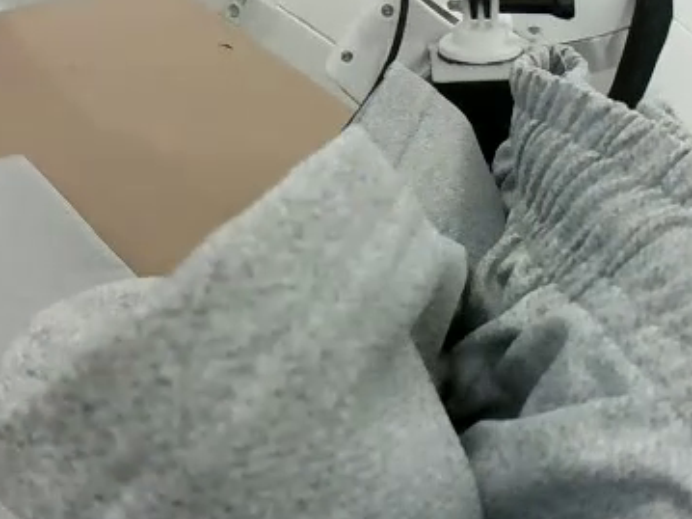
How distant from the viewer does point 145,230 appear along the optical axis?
1.480 feet

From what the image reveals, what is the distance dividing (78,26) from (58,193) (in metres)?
0.248

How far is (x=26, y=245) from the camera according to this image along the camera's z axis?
38.1cm

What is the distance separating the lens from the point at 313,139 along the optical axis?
681 millimetres

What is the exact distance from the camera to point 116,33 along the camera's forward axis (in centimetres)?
61.9

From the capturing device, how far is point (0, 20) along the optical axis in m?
0.526

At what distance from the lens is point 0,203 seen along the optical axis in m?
0.390

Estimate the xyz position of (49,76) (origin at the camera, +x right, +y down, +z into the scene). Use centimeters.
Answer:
(-23.8, -14.4, 51.0)

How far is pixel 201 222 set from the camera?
0.488 meters

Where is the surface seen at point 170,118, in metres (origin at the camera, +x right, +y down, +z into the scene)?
(-0.148, -0.117, 0.565)

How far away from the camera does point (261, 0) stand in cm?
171.0

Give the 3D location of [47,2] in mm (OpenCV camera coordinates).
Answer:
(-287, -240, 592)

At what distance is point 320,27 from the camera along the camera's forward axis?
1706mm
